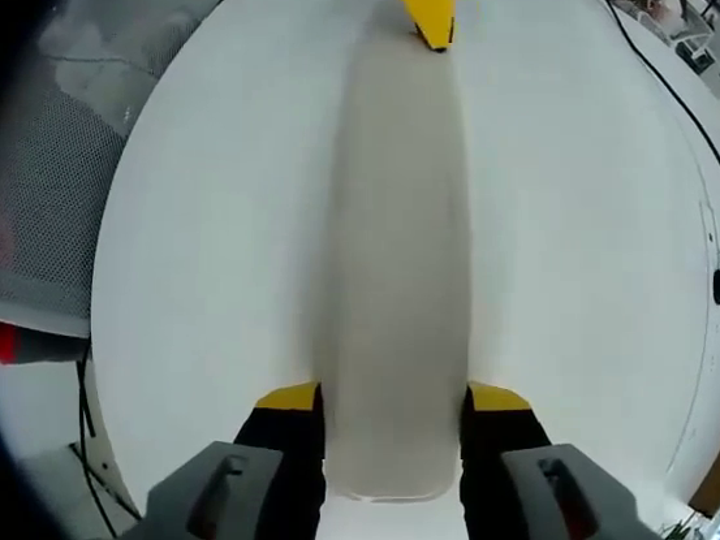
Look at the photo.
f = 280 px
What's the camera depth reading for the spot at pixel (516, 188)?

Maybe 12.7 cm.

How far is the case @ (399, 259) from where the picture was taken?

That's 10.2 cm.

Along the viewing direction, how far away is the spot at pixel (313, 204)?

13.7 cm, roughly.

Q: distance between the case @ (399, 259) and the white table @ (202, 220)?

Estimated: 12.0 cm.

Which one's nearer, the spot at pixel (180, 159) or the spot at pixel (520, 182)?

I'd say the spot at pixel (520, 182).

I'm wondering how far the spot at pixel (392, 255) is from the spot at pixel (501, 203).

They're about 7.2 cm apart.

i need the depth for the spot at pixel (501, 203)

The camera is 12.6 cm from the spot at pixel (501, 203).

